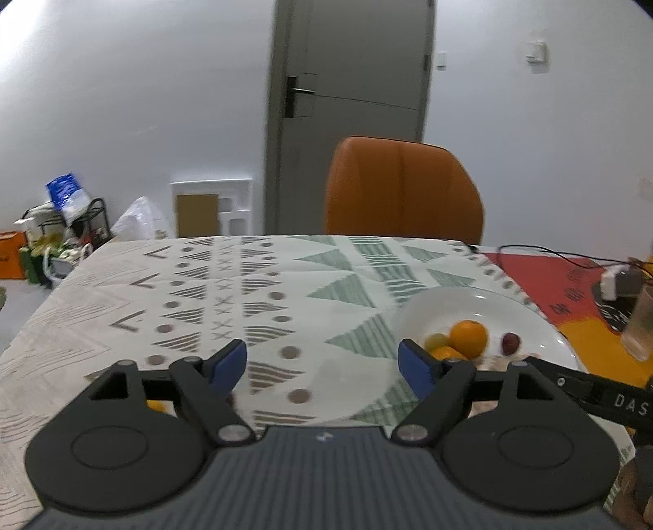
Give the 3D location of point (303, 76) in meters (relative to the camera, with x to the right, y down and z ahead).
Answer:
(-0.106, -1.014, 1.338)

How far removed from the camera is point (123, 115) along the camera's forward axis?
4.035 feet

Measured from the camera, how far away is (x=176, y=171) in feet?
4.797

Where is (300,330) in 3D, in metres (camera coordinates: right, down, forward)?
(-0.024, 0.058, 0.298)

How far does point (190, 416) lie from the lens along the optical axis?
7.1 cm

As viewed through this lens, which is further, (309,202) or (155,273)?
(309,202)

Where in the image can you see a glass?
(643, 326)

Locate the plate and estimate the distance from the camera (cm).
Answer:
(510,306), 31.1 cm

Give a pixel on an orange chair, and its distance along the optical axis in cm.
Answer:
[402, 192], 77.7 cm

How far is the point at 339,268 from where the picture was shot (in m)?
0.416

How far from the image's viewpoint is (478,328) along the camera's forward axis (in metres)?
0.266

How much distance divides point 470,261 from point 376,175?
0.359 metres

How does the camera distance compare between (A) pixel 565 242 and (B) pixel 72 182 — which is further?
(B) pixel 72 182

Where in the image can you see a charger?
(616, 281)

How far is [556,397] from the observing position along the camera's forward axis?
2.52 inches

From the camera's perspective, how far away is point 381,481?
0.045 meters

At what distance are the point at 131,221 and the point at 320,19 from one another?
57.03 inches

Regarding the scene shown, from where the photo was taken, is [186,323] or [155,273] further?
[155,273]

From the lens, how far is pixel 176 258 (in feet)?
1.344

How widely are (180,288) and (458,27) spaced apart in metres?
1.690

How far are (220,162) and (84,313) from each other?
139.9cm
